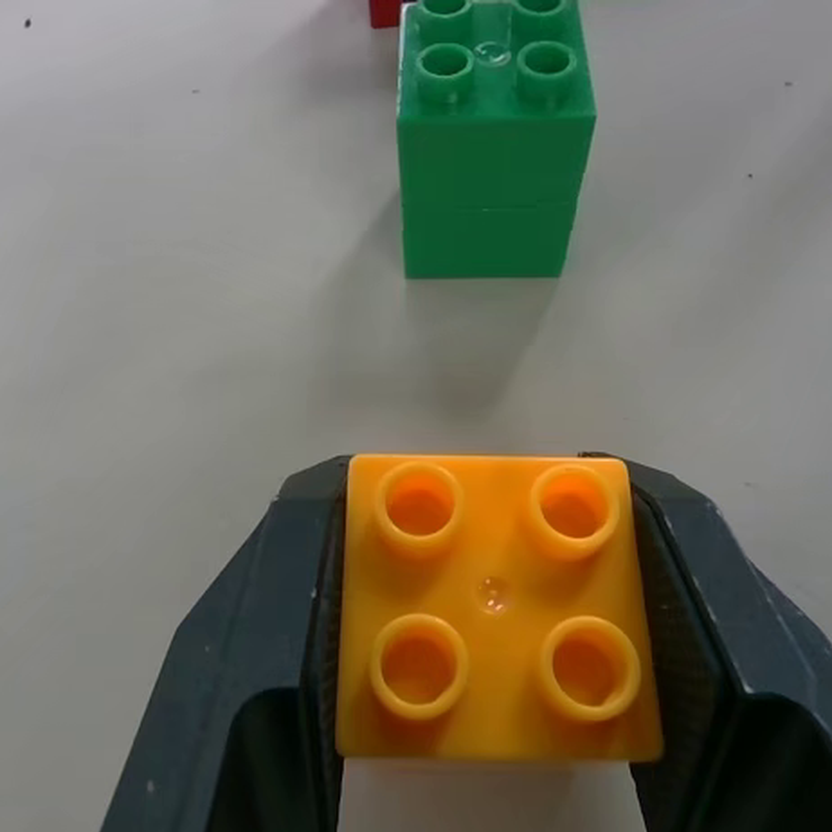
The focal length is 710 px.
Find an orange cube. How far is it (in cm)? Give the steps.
Position in the image: (496, 634)
Opposite edges: (499, 758), (505, 458)
Span in pixels = √((505 - 499)² + (758 - 458)²) = 300 px
Actual span ≈ 3.3 cm
Distance = focal length × actual span / span in pixels = 710 × 3.3 / 300 = 7.8 cm
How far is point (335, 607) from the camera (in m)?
0.08
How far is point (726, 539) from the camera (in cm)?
7.4
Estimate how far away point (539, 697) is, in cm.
7.4
